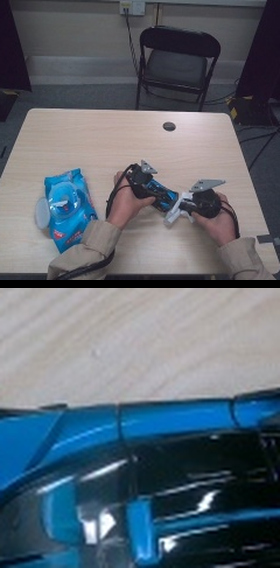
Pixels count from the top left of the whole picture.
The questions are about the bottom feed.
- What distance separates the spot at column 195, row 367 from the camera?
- ~6 inches
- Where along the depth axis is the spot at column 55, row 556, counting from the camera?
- ~4 inches
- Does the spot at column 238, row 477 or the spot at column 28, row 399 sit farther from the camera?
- the spot at column 28, row 399
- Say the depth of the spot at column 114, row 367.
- ~6 inches
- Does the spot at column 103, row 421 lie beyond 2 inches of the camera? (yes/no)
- yes
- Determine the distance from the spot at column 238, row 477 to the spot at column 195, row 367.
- ~2 inches
